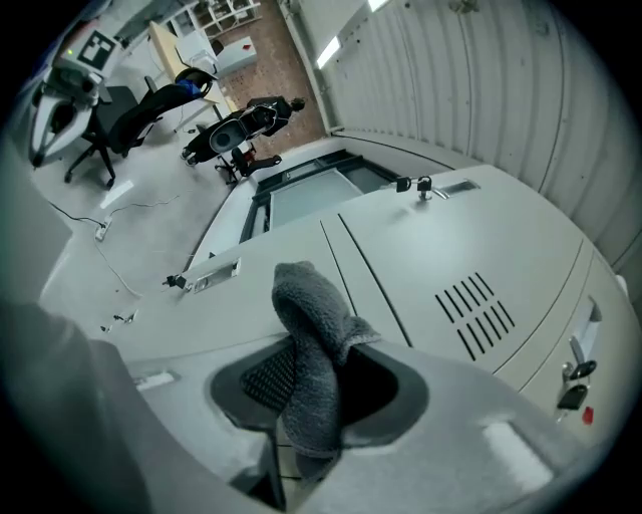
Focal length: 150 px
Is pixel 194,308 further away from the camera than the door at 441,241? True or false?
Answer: true
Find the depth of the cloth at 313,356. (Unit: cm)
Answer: Estimated at 7.9 cm.
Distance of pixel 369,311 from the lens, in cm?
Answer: About 12.6 cm from the camera.
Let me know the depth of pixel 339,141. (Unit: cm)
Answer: 314.4 cm from the camera.
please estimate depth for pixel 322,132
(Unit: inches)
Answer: Estimated at 135.9 in.
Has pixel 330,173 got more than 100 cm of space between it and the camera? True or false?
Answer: true
